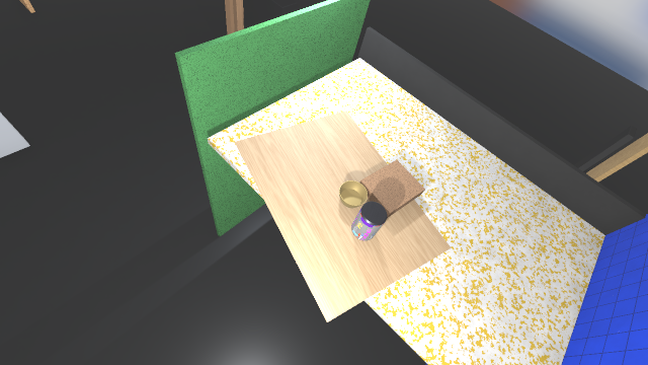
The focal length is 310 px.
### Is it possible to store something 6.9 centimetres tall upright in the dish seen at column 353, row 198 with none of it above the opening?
Nope.

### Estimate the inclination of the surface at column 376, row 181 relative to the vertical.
Approx. 90 deg.

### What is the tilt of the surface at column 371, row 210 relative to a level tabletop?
Approx. 0 deg.

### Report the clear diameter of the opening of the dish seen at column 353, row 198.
Approx. 8.7 centimetres.

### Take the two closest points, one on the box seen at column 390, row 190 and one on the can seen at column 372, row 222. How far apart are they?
Approx. 5.0 centimetres.

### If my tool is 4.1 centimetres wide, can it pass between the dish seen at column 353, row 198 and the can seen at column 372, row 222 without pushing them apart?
Nope.

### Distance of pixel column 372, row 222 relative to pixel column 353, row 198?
Approx. 17.1 centimetres.

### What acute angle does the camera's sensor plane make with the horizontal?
Approx. 35 deg.

